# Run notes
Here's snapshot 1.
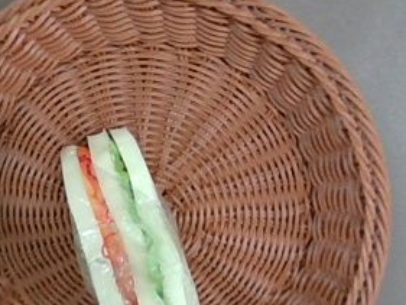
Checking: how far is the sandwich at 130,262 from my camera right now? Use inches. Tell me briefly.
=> Roughly 11.6in.
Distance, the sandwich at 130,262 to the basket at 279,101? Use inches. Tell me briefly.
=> Close to 5.6in.
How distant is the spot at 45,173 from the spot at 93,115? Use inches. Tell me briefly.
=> Best guess: 2.0in.
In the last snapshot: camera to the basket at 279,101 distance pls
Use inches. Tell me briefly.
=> Roughly 14.3in from the viewpoint.
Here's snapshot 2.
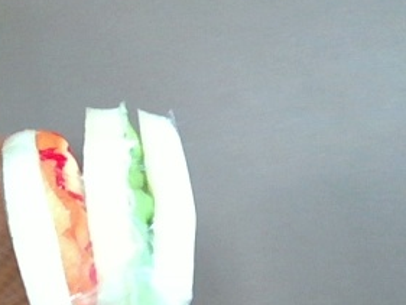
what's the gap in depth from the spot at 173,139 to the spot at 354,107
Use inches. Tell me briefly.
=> About 7.5in.
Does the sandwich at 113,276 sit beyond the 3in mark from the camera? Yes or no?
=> Yes.
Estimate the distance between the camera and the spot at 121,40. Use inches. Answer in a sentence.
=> I'd say 13.9in.
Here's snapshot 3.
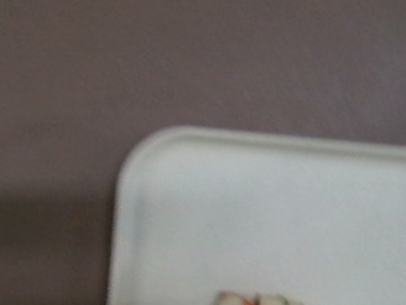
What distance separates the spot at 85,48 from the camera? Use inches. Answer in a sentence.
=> The camera is 11.2in from the spot at 85,48.
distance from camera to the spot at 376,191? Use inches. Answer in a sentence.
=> The depth is 11.4in.
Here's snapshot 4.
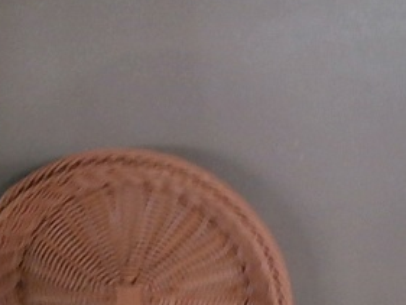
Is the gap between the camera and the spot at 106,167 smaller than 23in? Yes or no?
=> Yes.
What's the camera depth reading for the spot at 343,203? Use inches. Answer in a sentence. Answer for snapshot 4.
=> The camera is 20.3in from the spot at 343,203.
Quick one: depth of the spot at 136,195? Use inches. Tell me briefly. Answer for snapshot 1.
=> Roughly 12.6in.
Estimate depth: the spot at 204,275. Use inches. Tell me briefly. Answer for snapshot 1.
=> Somewhere near 14.8in.
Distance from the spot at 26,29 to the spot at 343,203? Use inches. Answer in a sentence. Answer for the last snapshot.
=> I get 12.8in.
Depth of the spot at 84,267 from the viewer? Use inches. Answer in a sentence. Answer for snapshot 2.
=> Its depth is about 5.3in.
